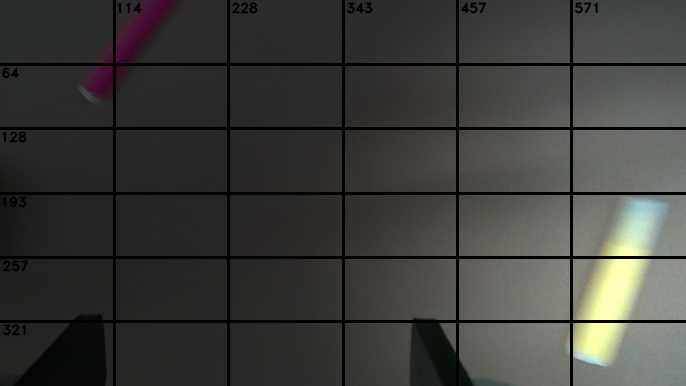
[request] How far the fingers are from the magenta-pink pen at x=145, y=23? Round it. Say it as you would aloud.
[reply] twenty-six centimetres
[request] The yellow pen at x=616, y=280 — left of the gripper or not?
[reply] nope
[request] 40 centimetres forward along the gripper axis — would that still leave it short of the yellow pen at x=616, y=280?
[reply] nope
